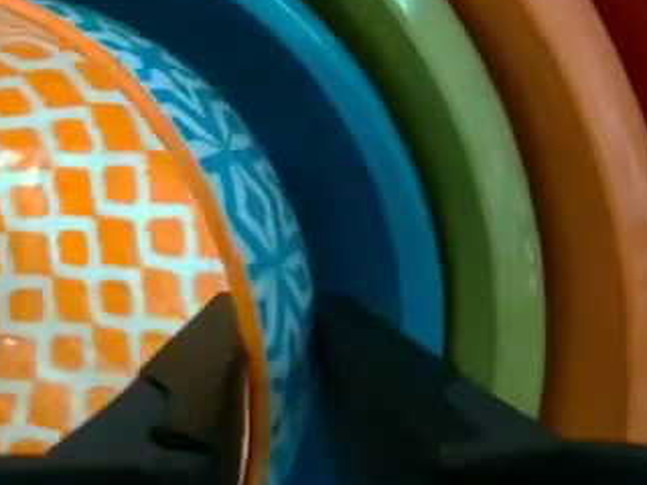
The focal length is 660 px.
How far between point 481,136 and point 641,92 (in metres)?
0.02

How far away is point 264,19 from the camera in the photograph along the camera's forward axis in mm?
112

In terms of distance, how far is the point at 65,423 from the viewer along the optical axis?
0.14m

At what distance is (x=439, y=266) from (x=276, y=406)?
4.1cm

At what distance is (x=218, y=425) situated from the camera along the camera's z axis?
2.55 inches

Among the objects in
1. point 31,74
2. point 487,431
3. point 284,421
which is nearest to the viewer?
point 487,431

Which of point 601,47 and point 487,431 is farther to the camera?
point 601,47

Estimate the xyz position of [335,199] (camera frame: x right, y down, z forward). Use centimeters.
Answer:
(0.2, -0.8, 11.9)

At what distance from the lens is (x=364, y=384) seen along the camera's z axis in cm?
7.8

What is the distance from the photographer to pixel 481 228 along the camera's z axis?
0.366 feet

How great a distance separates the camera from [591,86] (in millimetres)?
102

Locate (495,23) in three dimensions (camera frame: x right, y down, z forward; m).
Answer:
(0.026, -0.034, 0.106)

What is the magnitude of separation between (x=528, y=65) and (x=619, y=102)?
0.54 inches

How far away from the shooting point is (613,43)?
105mm

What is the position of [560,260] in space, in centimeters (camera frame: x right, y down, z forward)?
(3.7, 0.3, 11.2)

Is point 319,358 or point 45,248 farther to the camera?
point 45,248

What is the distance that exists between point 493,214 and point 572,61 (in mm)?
25

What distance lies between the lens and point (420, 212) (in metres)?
0.12

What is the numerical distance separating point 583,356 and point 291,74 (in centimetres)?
6.6

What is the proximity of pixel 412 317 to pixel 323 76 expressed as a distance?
0.146 ft

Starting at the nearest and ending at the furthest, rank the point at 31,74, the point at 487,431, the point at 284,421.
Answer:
the point at 487,431, the point at 284,421, the point at 31,74

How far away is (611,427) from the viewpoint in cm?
11.1

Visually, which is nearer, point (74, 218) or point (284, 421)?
point (284, 421)
